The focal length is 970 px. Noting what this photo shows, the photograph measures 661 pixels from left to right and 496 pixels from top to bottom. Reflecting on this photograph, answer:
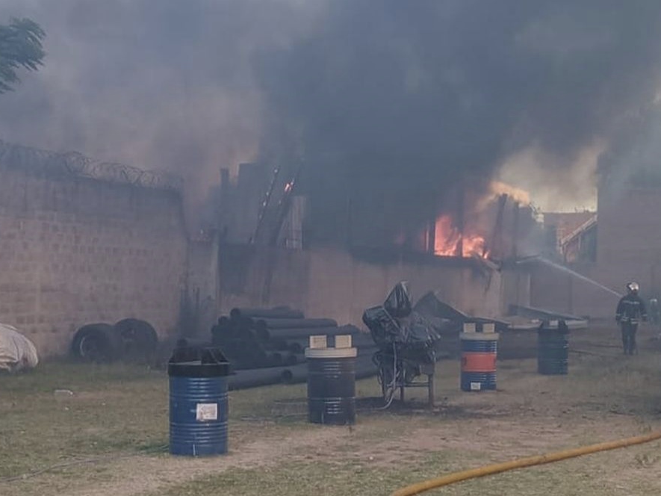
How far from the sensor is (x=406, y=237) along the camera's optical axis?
31.4 meters

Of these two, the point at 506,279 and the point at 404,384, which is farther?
the point at 506,279

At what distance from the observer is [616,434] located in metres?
10.5

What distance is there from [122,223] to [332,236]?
29.4 ft

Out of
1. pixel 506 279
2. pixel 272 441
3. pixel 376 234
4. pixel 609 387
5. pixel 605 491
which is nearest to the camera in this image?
pixel 605 491

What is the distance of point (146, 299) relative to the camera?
21.5m

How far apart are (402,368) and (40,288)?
8.83 meters

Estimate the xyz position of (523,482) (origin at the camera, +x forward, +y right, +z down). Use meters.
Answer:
(7.91, 1.58, 1.92)

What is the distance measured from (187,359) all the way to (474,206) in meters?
25.8

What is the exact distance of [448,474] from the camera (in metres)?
8.08

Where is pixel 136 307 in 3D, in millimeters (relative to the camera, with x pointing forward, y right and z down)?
(21186, -4203, 1286)

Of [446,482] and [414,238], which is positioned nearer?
[446,482]

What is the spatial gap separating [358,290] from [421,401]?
1402 centimetres

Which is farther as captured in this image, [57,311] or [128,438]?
[57,311]

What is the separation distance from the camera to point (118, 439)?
10111 mm

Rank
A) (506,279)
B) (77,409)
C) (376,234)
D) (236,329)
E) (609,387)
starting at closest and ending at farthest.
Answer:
(77,409) < (609,387) < (236,329) < (376,234) < (506,279)

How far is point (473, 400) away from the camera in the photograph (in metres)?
13.9

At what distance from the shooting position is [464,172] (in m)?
29.6

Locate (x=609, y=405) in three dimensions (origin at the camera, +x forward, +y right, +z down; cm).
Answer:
(1312, 379, 214)

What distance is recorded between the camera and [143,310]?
70.3 ft

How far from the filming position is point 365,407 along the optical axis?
1285 cm

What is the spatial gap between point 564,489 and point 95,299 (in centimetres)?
1414

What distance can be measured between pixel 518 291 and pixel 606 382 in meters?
24.3
